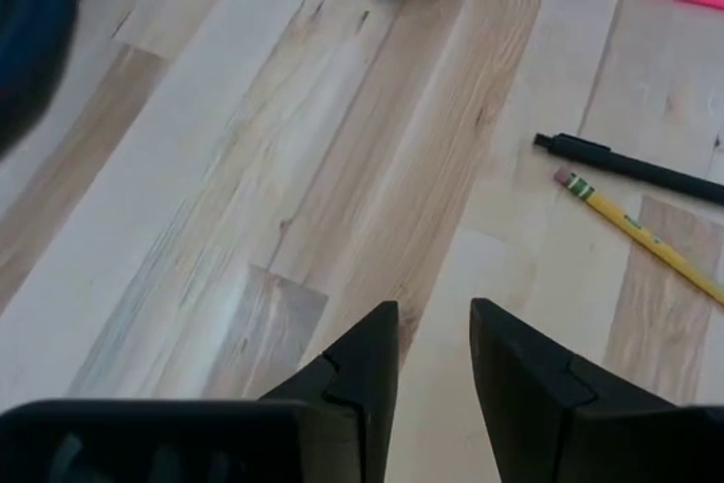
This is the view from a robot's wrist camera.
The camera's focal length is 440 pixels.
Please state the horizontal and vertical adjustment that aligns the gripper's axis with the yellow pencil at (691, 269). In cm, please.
13.8 cm right, 3.0 cm down.
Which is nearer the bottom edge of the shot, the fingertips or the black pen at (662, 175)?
The fingertips.
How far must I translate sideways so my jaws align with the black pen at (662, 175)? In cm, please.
13.0 cm right.
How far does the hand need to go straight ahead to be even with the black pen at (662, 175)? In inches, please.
5.1 in.
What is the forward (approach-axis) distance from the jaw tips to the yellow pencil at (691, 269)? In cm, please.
10.5 cm.
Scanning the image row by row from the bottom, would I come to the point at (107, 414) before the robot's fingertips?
Yes.
